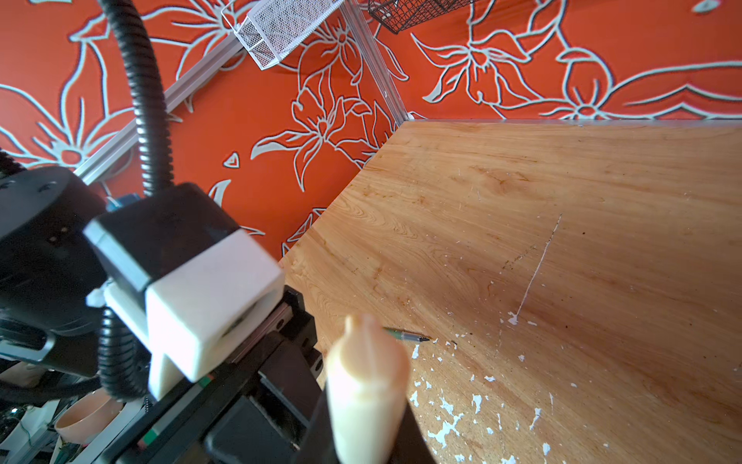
Suppose the picture is drawn on a screen starting at its top row. Which shows up first, the white paint flecks at (x=445, y=425) or the thin green pen at (x=405, y=333)? the thin green pen
Reading the picture downward from its upper edge, which comes last, the thin green pen at (x=405, y=333) or the white paint flecks at (x=445, y=425)? the white paint flecks
